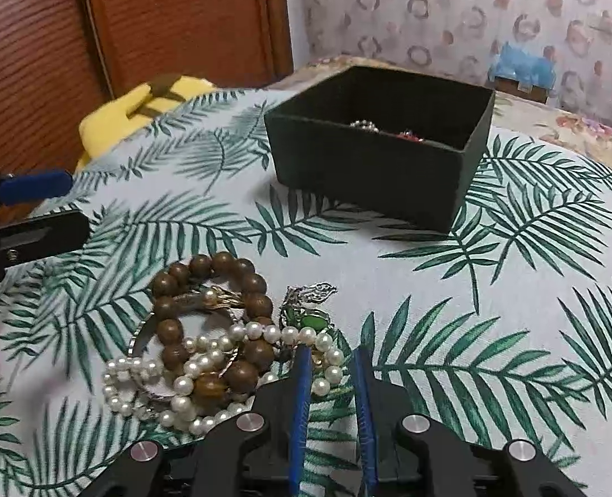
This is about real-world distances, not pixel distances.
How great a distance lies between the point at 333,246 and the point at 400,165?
60mm

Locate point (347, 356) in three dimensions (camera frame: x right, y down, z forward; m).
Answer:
(0.018, 0.048, 0.149)

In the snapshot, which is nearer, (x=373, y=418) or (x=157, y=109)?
(x=373, y=418)

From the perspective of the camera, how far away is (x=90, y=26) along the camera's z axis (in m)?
0.64

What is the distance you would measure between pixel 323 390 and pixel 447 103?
237 millimetres

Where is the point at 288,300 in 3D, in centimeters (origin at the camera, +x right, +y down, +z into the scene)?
(-0.9, 2.6, 17.5)

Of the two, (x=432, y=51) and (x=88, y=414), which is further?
(x=432, y=51)

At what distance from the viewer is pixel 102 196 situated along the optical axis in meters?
0.29

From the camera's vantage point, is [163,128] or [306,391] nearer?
[306,391]

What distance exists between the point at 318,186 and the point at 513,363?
0.16 meters

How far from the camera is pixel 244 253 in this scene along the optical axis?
20.5 cm

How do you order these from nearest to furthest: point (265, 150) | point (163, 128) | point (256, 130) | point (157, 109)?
point (265, 150), point (256, 130), point (163, 128), point (157, 109)

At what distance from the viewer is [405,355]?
0.473 ft

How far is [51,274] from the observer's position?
0.724 ft

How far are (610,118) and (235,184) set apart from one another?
2166mm

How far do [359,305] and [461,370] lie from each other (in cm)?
5.9

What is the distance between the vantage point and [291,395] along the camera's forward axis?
3.51 inches

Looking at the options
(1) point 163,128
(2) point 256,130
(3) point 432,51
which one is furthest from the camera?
(3) point 432,51

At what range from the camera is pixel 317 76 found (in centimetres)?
120.8

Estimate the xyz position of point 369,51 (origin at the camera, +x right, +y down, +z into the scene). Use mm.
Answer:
(379, -1275, 1942)

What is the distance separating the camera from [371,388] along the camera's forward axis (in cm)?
9.3

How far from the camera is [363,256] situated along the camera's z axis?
19.1 centimetres

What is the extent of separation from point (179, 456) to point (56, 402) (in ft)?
0.46
